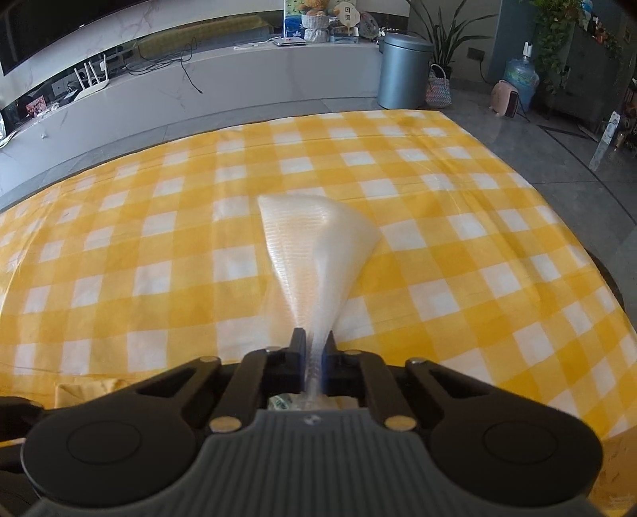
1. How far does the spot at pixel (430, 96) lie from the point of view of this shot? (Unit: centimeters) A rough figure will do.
Roughly 121 centimeters.
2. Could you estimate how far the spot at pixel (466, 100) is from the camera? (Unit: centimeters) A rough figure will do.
Roughly 143 centimeters.
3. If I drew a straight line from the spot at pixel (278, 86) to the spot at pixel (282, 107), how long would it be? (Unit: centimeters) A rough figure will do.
Roughly 11 centimeters.
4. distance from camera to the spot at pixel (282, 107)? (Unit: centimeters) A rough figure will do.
Roughly 119 centimeters.
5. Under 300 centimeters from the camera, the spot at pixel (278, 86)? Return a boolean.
True
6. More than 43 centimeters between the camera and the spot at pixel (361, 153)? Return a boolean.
False
